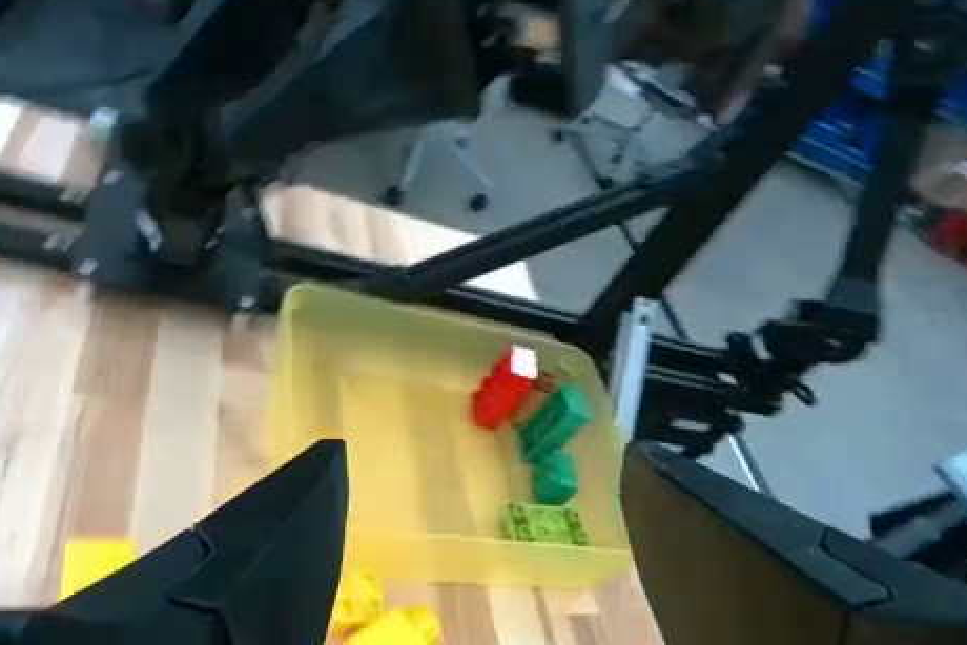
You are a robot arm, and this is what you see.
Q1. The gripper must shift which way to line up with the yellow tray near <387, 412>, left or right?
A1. left

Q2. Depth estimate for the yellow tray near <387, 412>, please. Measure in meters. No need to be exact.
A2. 0.51

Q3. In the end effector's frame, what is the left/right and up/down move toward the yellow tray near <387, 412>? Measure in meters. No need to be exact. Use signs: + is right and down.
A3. [-0.04, 0.16]

